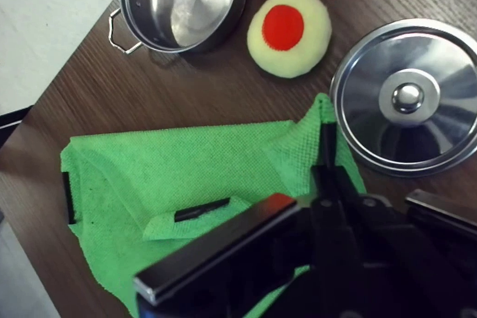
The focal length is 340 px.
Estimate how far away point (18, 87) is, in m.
1.422
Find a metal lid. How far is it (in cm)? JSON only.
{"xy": [408, 96], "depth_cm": 21.0}
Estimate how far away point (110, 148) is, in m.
0.279
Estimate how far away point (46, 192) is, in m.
0.341
